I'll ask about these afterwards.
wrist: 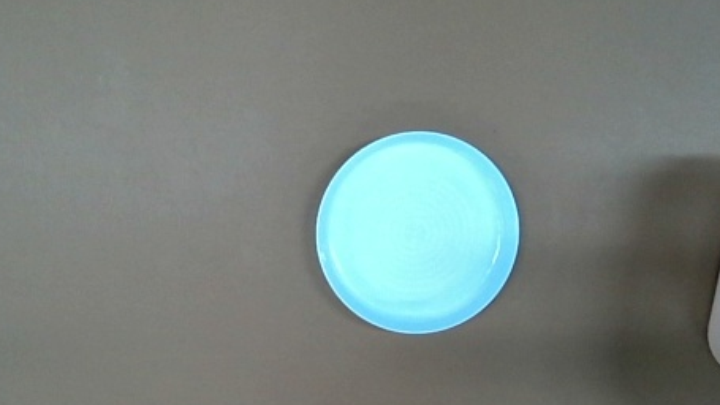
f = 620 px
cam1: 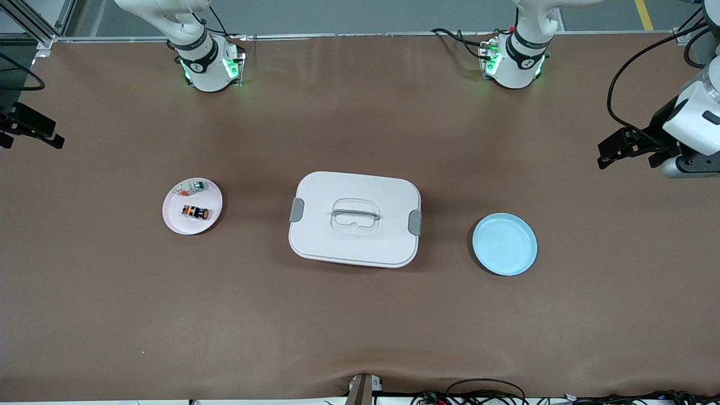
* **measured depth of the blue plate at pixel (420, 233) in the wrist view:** 57.5 cm
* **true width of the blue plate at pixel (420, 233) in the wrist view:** 18.8 cm
